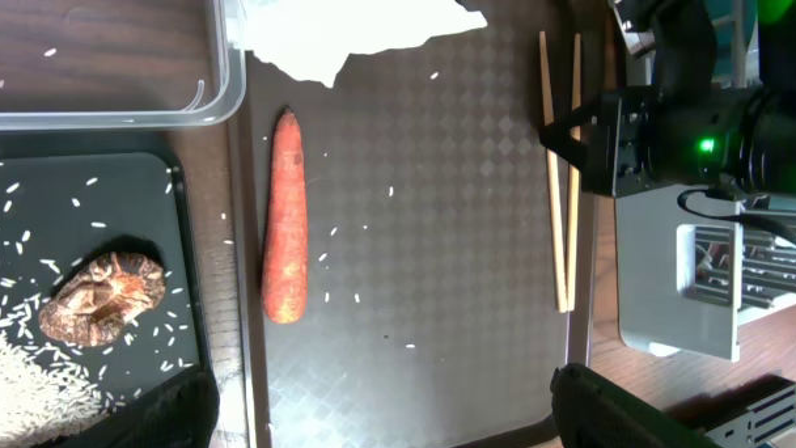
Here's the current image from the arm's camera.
<question>Sideways bump of the carrot with the gripper: trailing edge is right or left, camera view?</question>
<answer>Right</answer>
<question>Splitting the photo into two halves along a vertical line through the gripper, is the carrot missing from the left or right part?</question>
<answer>Right</answer>
<question>Would you disagree or agree that, from the camera's view, the tissue is not on the gripper's left?</question>
<answer>Disagree</answer>
<question>Suppose a hand presses on the camera-view left side of the tissue and shoves it sideways; will the tissue go away from the gripper or toward the gripper?</question>
<answer>Toward the gripper</answer>
